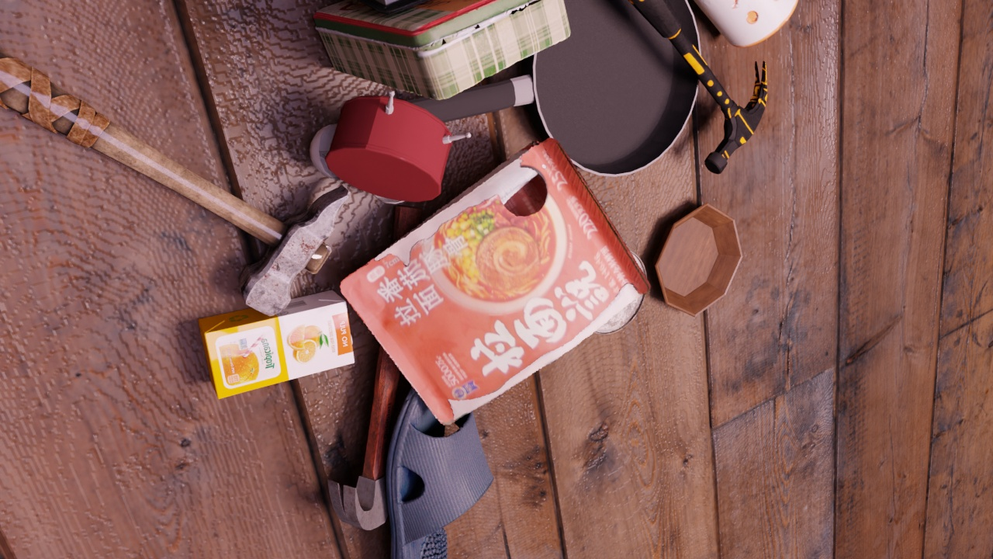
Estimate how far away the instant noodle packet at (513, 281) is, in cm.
62.9
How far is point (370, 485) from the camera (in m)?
0.642
